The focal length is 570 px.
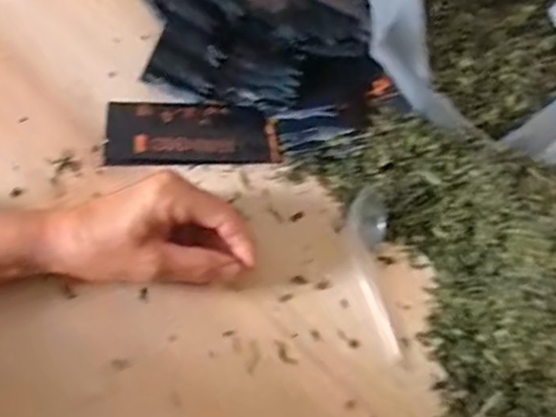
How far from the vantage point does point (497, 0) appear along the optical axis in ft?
1.734

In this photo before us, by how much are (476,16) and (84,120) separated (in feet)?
1.084

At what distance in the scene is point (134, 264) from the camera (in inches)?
13.14

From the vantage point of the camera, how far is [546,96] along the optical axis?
466mm

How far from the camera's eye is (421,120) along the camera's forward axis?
0.424 m

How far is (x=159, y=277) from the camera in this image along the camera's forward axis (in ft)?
1.117

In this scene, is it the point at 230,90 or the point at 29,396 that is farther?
the point at 230,90

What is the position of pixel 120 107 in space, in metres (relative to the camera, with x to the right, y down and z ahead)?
(-0.123, -0.079, 0.430)

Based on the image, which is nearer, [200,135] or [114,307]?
[114,307]

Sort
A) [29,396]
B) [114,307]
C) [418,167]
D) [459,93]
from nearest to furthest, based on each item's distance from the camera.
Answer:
[29,396]
[114,307]
[418,167]
[459,93]

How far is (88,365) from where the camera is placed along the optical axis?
348mm

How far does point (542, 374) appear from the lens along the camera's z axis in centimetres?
33.5

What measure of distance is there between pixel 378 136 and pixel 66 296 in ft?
0.782

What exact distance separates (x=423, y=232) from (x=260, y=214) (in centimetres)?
11.1

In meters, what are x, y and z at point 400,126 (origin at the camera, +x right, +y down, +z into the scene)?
(0.086, -0.061, 0.428)

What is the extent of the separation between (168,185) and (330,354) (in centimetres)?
14.5

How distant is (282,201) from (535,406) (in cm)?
18.8

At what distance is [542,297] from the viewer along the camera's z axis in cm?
33.0

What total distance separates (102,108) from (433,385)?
0.953 feet

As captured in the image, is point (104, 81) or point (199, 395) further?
point (104, 81)

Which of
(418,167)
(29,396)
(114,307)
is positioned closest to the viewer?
(29,396)

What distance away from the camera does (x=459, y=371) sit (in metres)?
0.375

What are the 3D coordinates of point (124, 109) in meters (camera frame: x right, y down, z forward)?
(-0.119, -0.077, 0.429)
